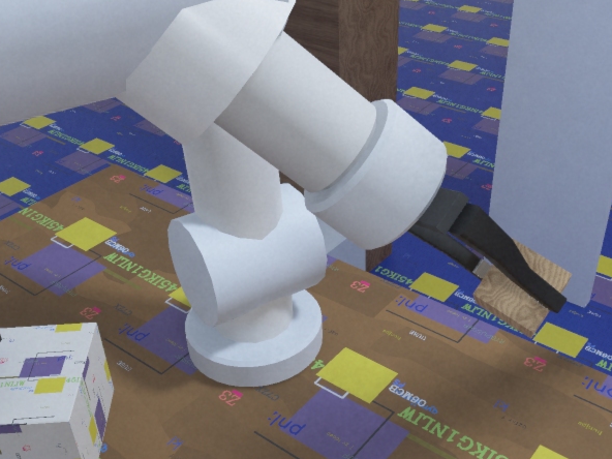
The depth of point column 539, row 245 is 184.9 cm.
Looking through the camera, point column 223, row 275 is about 67.2 cm away.
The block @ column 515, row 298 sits 37.9 cm from the camera.
